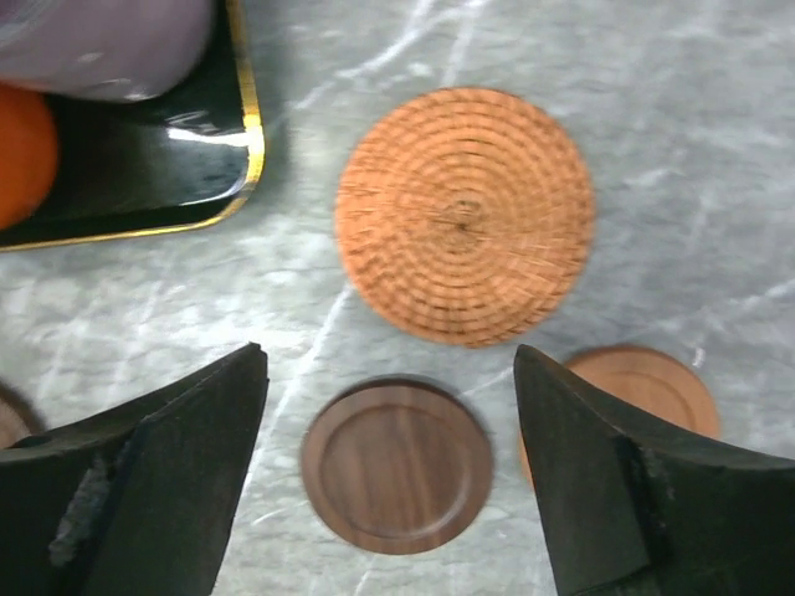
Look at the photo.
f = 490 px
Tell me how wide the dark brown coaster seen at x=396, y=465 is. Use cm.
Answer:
~9.0 centimeters.
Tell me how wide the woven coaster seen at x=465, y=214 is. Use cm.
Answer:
~10.7 centimeters.
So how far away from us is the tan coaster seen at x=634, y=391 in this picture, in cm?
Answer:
~21.7 centimeters.
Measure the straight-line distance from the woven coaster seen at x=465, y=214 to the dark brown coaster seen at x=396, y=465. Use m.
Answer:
~0.119 meters.
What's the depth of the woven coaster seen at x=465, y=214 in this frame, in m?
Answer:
~0.203 meters.
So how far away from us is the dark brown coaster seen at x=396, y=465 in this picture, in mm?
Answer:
~227 millimeters.
